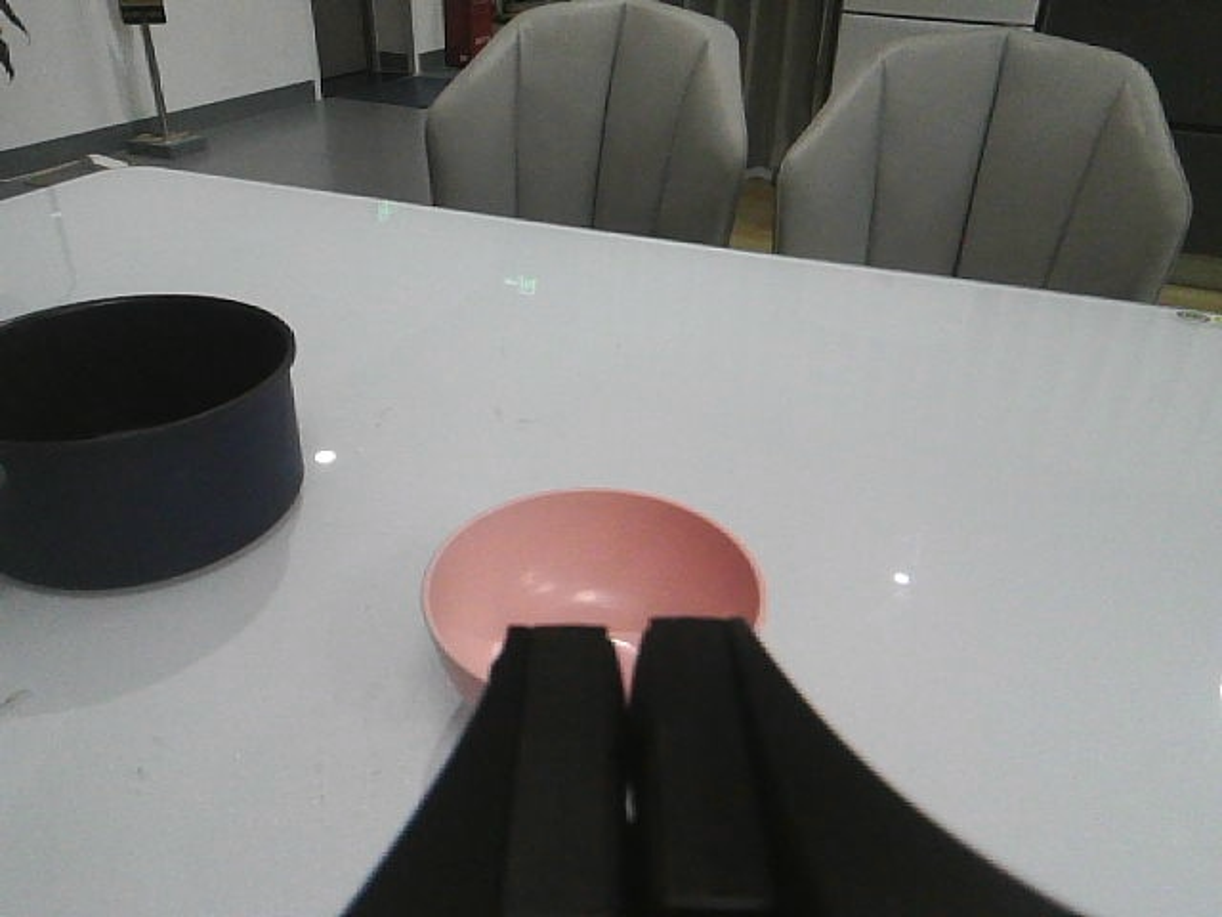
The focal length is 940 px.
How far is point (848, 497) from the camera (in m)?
0.53
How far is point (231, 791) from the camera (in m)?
0.34
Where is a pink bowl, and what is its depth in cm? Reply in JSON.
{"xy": [594, 583], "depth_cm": 42.2}
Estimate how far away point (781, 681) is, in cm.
9.8
